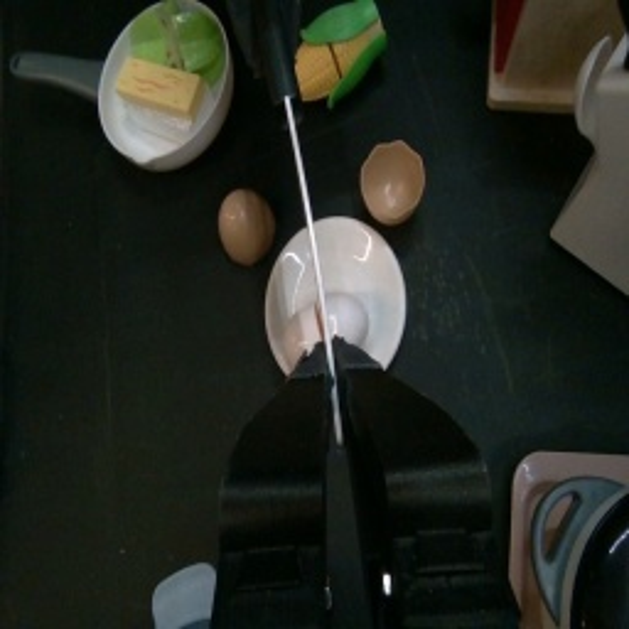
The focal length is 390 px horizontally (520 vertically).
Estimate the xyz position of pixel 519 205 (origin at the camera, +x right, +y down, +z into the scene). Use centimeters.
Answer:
(14.9, -6.0, 27.7)

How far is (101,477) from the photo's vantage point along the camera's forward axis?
290 mm

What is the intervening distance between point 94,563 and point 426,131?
34.9cm

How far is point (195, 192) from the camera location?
1.102 ft

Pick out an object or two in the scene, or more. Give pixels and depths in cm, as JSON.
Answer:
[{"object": "egg", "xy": [352, 315], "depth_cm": 24.9}, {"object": "plate", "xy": [300, 259], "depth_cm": 29.0}]

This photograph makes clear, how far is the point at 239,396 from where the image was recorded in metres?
0.28

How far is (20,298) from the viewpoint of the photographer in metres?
0.35

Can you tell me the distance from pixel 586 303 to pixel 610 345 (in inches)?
0.95

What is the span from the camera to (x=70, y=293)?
0.34m

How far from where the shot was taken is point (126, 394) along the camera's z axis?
0.994 ft

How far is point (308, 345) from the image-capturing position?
252 mm

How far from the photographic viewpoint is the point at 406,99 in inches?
12.41

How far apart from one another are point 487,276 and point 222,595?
0.827 feet

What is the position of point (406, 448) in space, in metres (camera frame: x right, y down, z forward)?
(0.019, 0.021, 0.080)

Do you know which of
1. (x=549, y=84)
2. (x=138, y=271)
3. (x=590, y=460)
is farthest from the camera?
(x=138, y=271)

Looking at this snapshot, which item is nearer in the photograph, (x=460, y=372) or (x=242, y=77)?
(x=460, y=372)

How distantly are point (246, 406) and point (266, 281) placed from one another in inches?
2.90

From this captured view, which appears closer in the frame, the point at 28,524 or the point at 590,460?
the point at 590,460
